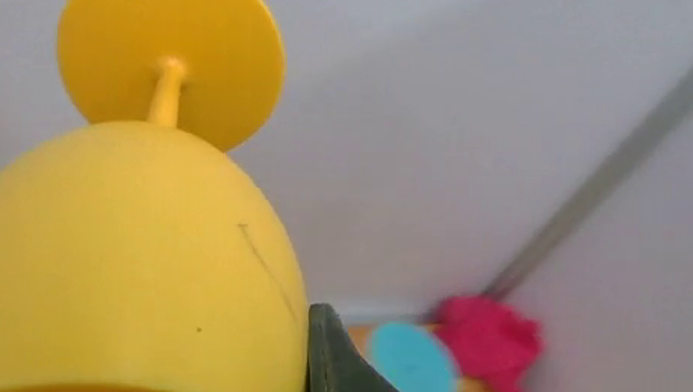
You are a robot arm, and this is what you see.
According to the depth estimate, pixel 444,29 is 26.5 inches from the camera.
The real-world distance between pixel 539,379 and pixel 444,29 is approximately 25.6 inches.
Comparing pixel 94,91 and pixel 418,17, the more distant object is pixel 418,17.
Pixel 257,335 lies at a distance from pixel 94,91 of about 5.6 inches.
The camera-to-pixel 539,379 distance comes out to 42.2 inches.
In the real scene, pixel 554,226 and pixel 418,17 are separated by 20.3 inches, point to point.
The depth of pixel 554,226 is 41.0 inches.
